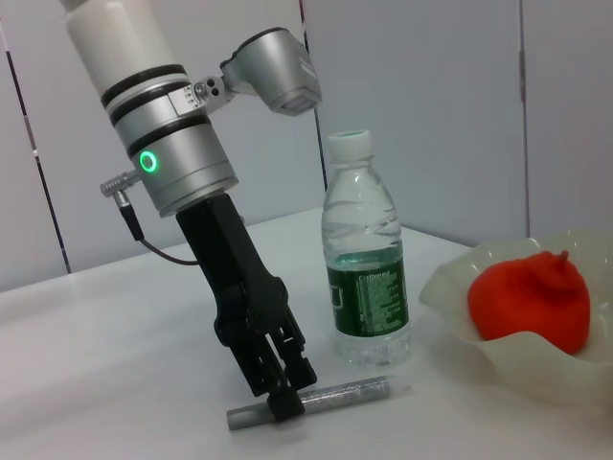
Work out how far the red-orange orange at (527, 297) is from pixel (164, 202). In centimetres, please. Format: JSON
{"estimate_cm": 25.7}
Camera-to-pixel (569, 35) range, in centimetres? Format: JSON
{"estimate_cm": 50.1}
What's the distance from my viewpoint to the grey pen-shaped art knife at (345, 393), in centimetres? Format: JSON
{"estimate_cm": 39.6}
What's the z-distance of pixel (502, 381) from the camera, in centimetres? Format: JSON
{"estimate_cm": 40.2}
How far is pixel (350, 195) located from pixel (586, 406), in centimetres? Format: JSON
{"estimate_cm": 20.2}
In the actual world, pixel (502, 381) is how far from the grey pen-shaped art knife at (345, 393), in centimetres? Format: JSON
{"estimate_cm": 10.8}
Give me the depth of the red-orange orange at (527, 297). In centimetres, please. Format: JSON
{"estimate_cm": 41.3}
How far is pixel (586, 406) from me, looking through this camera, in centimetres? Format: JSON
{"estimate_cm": 36.1}
